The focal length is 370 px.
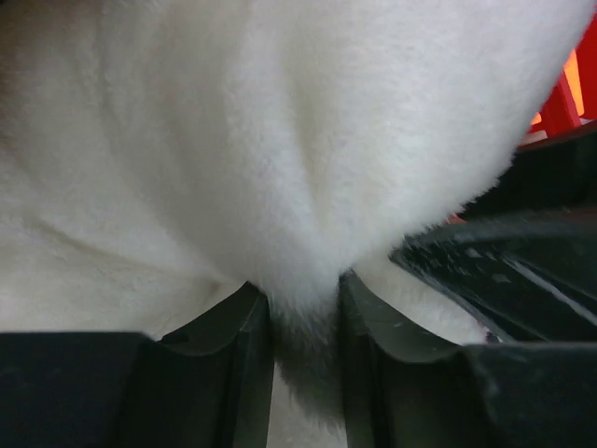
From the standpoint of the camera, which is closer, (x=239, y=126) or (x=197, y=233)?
(x=239, y=126)

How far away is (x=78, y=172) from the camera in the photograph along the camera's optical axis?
17.6 centimetres

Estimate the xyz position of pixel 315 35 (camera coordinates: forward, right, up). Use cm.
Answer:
(12.5, 0.4, 6.5)

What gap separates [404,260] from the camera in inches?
5.19

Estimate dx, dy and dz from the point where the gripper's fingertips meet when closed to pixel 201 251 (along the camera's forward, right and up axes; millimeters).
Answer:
(13, -47, 7)

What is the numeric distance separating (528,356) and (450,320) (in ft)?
0.35

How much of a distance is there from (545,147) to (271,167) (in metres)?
0.12

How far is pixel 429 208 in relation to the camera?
0.13 meters

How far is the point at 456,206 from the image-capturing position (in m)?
0.13

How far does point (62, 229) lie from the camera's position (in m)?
0.17

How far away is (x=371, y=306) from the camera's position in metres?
0.10

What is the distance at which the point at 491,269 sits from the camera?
0.12 meters

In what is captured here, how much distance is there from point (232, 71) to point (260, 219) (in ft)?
0.18

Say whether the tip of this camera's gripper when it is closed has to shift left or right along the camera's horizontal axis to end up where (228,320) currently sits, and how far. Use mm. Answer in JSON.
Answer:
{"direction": "left", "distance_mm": 19}

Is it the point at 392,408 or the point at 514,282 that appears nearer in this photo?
the point at 392,408

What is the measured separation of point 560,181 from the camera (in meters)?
0.16

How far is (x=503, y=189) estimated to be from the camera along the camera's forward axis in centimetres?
17.1

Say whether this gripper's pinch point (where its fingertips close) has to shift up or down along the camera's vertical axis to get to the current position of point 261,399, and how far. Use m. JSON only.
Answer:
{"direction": "down", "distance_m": 0.025}

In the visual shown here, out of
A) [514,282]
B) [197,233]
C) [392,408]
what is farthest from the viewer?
[197,233]

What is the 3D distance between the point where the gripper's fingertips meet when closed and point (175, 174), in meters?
0.07

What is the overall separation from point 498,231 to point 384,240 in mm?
36

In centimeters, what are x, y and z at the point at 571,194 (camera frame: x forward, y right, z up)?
(15.8, 11.8, 1.3)

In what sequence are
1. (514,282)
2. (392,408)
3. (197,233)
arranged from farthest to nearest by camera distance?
(197,233), (514,282), (392,408)

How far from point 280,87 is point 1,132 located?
0.14m

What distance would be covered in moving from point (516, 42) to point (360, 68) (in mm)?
49

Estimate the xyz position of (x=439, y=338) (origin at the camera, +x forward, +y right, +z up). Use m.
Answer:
(0.073, 0.027, -0.023)
